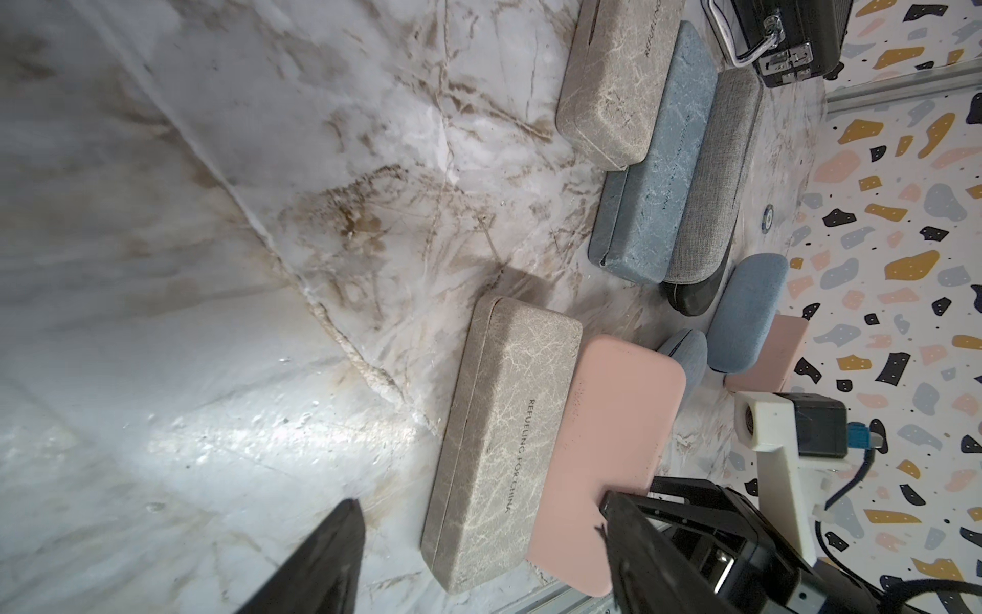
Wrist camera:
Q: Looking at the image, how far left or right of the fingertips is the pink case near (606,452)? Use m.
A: Approximately 0.082 meters to the right.
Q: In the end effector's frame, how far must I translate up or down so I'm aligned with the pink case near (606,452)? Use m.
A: The gripper's vertical error to the pink case near (606,452), expressed in its own frame, is 0.092 meters down.
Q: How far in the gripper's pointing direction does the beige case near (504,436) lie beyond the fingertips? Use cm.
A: Roughly 8.0 centimeters.
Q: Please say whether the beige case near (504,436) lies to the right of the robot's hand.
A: Yes.
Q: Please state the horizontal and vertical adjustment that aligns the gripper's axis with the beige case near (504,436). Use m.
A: It's 0.011 meters to the right and 0.053 meters down in the gripper's frame.
